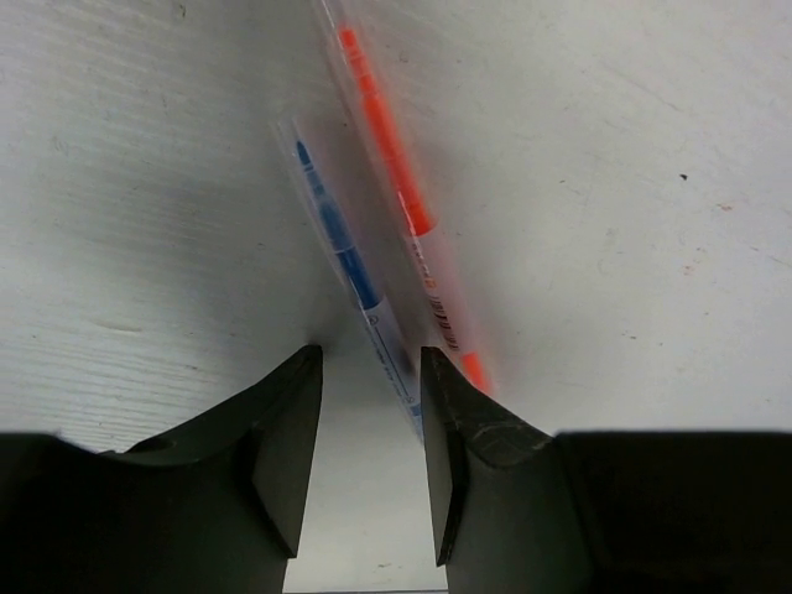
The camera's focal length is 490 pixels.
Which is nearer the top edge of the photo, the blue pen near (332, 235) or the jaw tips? The blue pen near (332, 235) is closer to the top edge than the jaw tips.
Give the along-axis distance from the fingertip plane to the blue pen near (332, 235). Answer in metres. Moving straight along its axis, the tool tip reaches the level of the blue pen near (332, 235) after 0.006 metres.
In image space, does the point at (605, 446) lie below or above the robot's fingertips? In the 2D image, the point at (605, 446) is below the robot's fingertips.
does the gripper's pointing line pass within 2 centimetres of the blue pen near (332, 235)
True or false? False.
